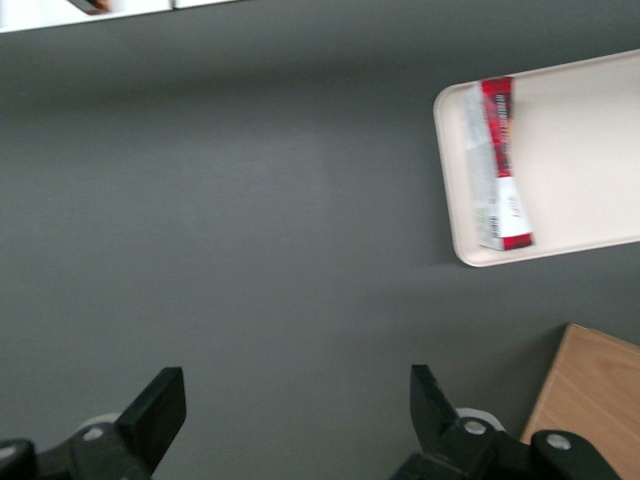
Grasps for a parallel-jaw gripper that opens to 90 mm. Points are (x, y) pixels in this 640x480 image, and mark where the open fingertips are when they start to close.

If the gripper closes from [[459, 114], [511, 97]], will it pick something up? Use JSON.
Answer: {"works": false, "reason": "off_balance"}

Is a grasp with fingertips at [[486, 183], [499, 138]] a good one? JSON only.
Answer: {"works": false, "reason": "too_narrow"}

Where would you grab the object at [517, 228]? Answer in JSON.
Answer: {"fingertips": [[468, 165], [521, 177]]}

